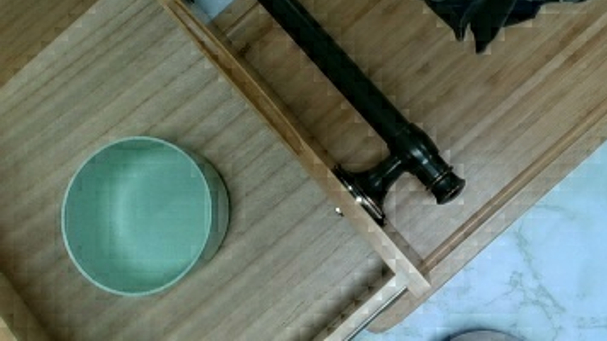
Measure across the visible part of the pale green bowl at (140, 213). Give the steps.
Actual size ≈ 11.1 cm
Edges: (100, 151), (185, 275)
Size in the image = sqrt((185 - 100)^2 + (275 - 151)^2) = 150 px
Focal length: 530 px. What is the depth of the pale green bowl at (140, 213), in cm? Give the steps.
Depth = focal length * actual size / size in the image = 530 * 11.1 / 150 = 39.2 cm
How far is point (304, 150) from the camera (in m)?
0.33
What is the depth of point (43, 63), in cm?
44.8
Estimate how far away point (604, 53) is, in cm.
42.5
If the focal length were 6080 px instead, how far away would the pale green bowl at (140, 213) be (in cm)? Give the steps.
Depth = focal length * actual size / size in the image = 6080 * 11.1 / 150 = 449.9 cm
